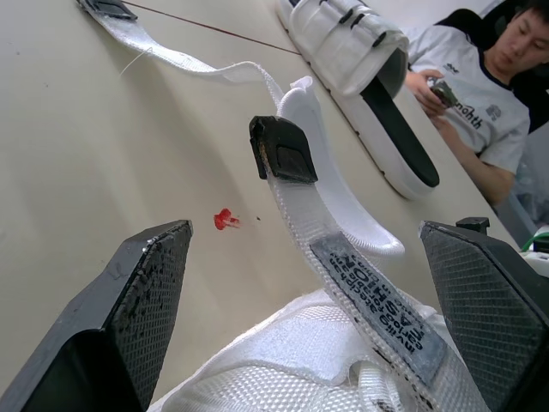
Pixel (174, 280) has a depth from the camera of 88 mm.
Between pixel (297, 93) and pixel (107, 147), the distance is 75 mm.
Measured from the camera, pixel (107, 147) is 129 mm away.
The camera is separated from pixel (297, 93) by 124 mm.
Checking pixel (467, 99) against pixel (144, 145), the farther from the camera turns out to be pixel (467, 99).
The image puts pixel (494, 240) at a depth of 77 mm.
